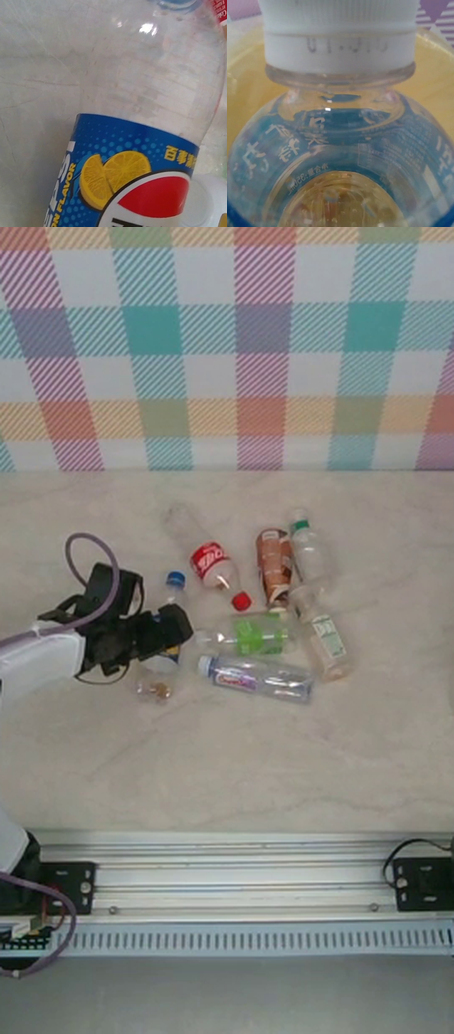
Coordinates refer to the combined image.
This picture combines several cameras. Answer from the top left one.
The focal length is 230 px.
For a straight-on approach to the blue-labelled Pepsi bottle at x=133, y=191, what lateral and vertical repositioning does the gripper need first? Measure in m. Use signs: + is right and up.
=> +0.010, +0.022
